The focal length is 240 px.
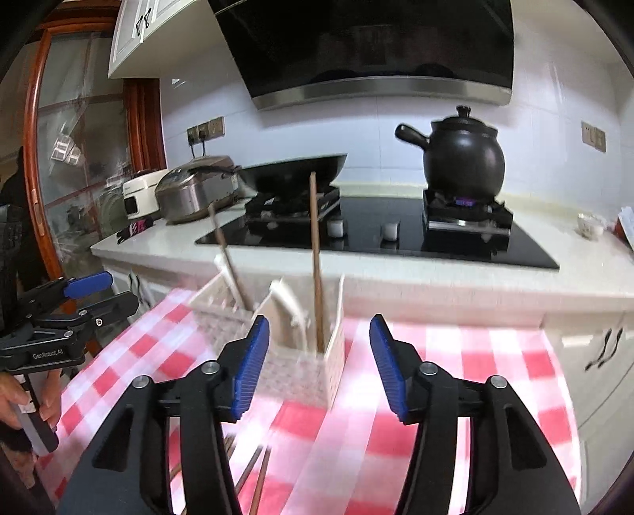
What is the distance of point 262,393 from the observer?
27.4cm

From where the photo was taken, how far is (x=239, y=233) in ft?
1.85

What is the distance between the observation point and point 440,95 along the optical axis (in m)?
0.59

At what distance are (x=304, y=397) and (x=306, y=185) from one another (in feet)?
1.55

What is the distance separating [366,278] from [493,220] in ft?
1.14

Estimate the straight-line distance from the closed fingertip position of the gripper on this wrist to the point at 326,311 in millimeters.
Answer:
141

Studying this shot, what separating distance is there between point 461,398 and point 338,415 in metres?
0.23

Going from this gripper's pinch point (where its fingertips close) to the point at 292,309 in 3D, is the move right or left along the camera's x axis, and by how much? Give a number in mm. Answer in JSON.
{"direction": "left", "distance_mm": 29}

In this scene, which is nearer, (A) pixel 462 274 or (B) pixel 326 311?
(B) pixel 326 311

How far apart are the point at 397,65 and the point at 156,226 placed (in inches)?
41.19

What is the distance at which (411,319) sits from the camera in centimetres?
36.7

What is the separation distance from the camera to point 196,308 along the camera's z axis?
0.22 m

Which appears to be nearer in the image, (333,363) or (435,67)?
(333,363)

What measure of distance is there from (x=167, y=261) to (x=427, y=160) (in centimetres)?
65.6

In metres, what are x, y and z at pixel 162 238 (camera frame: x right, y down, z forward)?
(-0.488, -0.073, 0.650)

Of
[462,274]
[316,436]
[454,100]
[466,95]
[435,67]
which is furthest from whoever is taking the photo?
[454,100]

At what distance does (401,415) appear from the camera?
0.07 m

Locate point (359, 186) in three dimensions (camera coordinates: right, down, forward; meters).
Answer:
(0.151, -0.278, 0.860)

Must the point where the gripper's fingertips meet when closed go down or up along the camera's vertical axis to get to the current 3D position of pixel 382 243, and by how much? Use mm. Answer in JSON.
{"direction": "up", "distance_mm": 69}

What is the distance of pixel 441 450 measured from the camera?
0.145 ft

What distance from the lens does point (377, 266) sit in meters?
0.37

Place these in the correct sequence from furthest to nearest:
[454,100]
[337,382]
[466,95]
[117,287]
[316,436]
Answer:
[117,287], [454,100], [466,95], [337,382], [316,436]

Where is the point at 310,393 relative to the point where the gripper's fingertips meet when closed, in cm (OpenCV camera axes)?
(-1.0, 10.7, 11.0)

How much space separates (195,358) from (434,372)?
380 millimetres

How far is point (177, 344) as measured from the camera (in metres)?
0.37

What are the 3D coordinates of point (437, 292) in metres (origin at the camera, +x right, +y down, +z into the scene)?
(0.167, 0.043, 0.315)

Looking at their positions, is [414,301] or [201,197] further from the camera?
[201,197]
